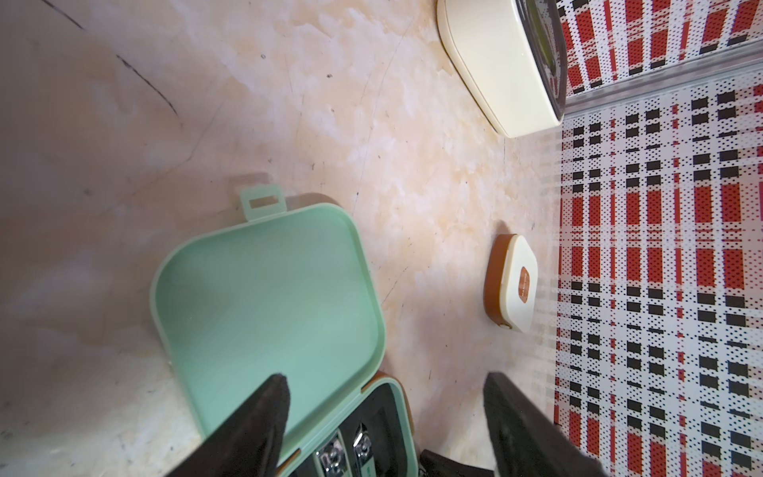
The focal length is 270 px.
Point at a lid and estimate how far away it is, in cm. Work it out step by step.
Location: (266, 302)
Edges: (235, 226), (318, 426)
Size in pixels = √((318 - 235)² + (426 - 226)²) = 217 px
Physical size ≈ 10.8 cm
Distance from the camera = focal length × physical size / size in pixels = 270 × 10.8 / 217 = 13.4 cm
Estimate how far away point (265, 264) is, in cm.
13.5
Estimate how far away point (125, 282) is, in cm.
10.0
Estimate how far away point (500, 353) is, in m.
0.361
